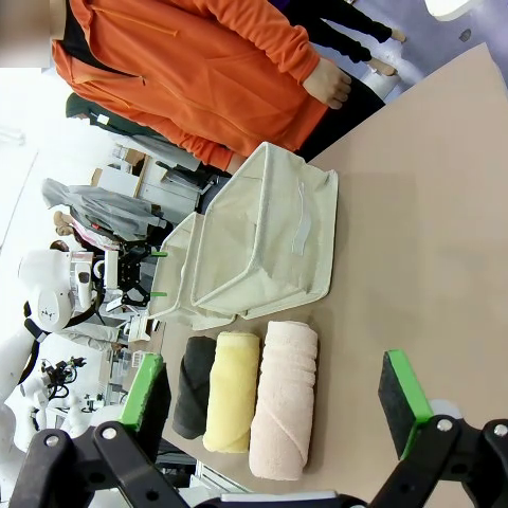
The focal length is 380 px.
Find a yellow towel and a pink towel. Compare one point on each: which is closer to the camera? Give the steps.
Yellow towel: at (237, 349), depth ≈ 63.9 cm
Pink towel: at (283, 420), depth ≈ 46.3 cm
Compare the depths: 46.3 < 63.9
Closer: pink towel
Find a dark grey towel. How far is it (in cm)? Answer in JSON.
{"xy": [200, 351], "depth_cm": 79.1}
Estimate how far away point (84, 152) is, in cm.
456.1
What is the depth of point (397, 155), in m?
0.50
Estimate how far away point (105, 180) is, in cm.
426.3
